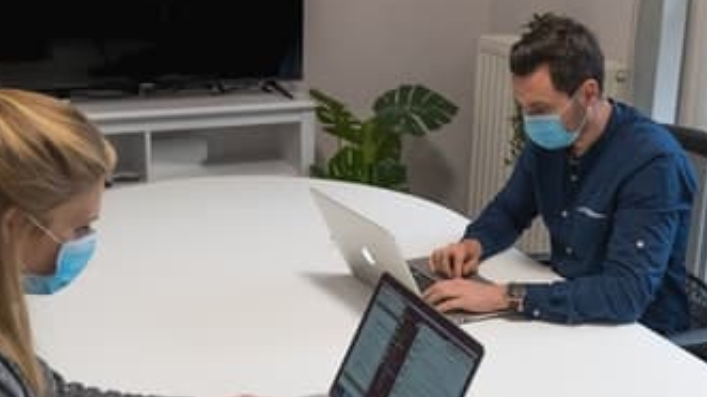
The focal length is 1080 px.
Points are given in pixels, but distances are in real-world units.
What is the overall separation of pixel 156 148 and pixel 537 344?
7.10 ft

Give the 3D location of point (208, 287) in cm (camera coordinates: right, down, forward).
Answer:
(-27, 17, 204)

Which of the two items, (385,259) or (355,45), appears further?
(355,45)

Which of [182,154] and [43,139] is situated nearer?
[43,139]

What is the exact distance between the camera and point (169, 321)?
1876 mm

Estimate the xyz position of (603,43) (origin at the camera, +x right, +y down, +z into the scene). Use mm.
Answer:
(804, -498, 3480)

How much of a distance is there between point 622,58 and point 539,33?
136cm

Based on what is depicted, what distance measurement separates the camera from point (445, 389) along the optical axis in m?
1.28

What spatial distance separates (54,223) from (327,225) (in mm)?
1014

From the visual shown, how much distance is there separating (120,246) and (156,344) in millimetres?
528

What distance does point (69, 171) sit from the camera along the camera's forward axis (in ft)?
3.88

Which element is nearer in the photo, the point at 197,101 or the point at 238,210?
the point at 238,210

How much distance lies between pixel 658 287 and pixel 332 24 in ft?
7.29

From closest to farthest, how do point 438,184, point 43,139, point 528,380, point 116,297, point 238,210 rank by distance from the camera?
point 43,139, point 528,380, point 116,297, point 238,210, point 438,184

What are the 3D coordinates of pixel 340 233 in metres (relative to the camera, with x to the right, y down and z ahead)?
(-0.02, 0.07, 2.06)

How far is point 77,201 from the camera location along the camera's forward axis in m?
1.22

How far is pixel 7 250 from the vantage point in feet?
3.82

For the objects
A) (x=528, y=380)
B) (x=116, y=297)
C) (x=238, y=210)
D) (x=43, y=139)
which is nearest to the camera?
(x=43, y=139)

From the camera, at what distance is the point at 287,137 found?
3887 millimetres

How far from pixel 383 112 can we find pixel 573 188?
174 centimetres

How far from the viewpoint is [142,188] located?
270cm

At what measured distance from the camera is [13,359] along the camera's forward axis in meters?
1.17

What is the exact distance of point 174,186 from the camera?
272 centimetres
